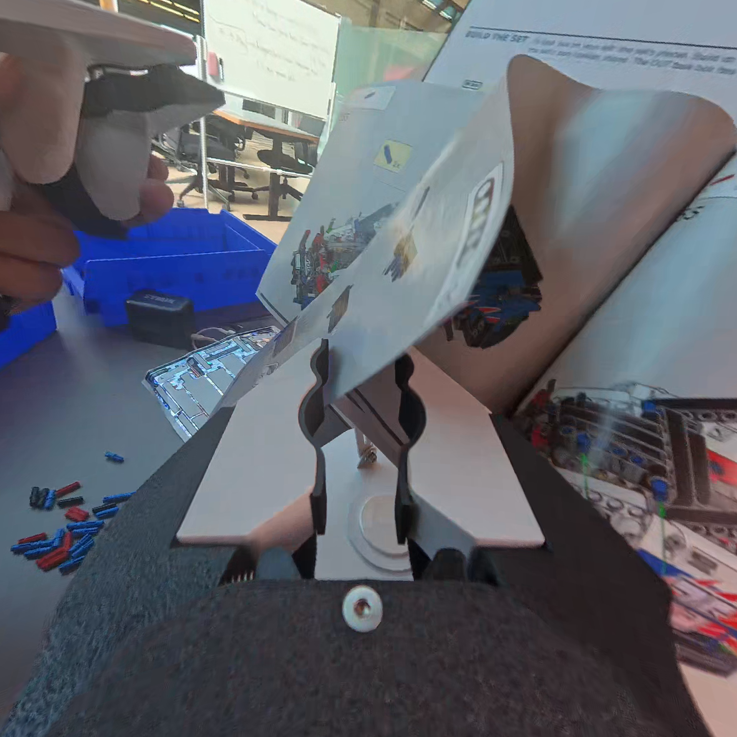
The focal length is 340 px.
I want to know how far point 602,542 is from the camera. 6.2 cm
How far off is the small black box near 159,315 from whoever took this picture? 44.1 cm
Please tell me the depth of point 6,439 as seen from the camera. 31.3 cm
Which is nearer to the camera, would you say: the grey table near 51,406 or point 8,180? Point 8,180
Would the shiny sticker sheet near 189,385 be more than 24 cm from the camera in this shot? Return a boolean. True
